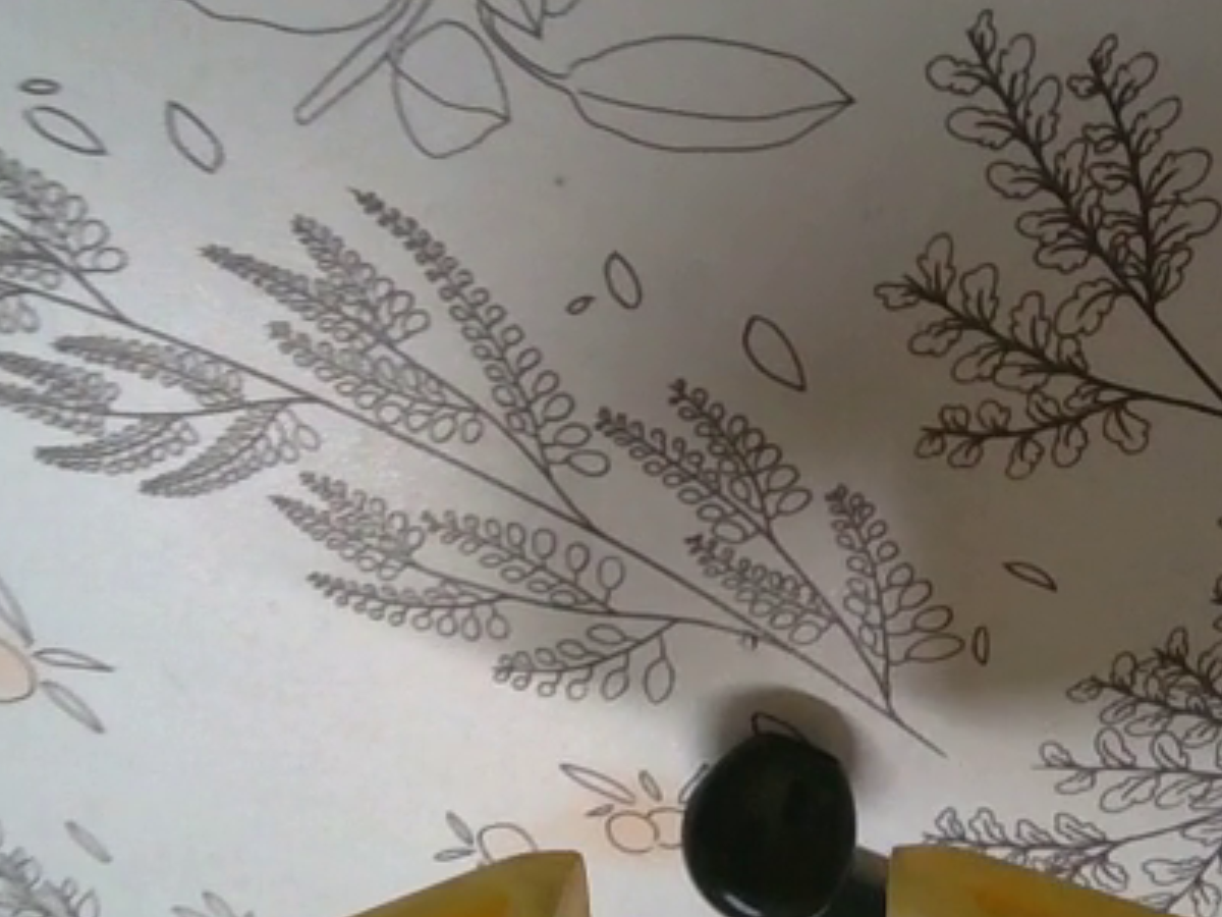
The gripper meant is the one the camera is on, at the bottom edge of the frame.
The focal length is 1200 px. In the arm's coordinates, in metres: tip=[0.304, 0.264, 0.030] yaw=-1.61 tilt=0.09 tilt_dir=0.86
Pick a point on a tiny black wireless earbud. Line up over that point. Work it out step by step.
Tiny black wireless earbud: at (771, 848)
Where the gripper would land: (746, 806)
Gap right in the picture ~ 0.002 m
Gap up in the picture ~ -0.003 m
Picture right, in the arm's axes = (cos(yaw), sin(yaw)) = (cos(-1.61), sin(-1.61)) = (-0.039, -0.999)
Picture up, in the arm's axes = (-sin(yaw), cos(yaw)) = (0.999, -0.039)
Move = gap right * picture right + gap up * picture up = 0.002 * (-0.039, -0.999) + (-0.003) * (0.999, -0.039) = (-0.003, -0.002) m
Goal = tip + move = (0.304, 0.264) + (-0.003, -0.002) = (0.301, 0.262) m
Length of the move = sqrt((-0.003)**2 + (-0.002)**2) = 0.004 m
Lined up before moving (within 0.02 m)? 0.004 < 0.02, so yes
